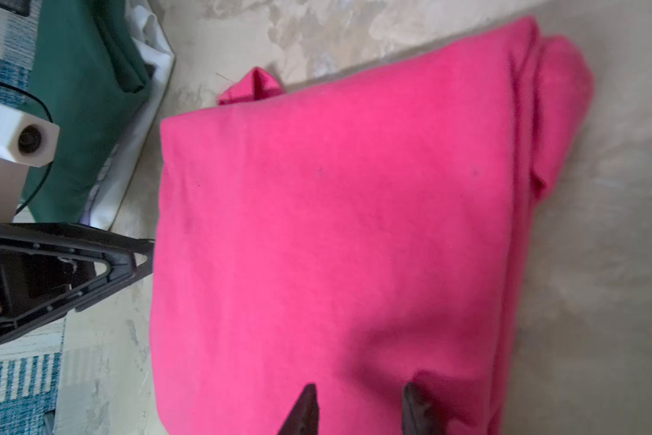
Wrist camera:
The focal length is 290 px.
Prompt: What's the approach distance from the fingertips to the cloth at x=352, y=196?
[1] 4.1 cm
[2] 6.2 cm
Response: [1]

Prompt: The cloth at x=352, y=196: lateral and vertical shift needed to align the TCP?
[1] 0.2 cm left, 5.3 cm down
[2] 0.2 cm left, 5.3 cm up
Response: [2]

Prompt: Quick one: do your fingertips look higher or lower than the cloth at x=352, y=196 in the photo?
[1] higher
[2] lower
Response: [2]

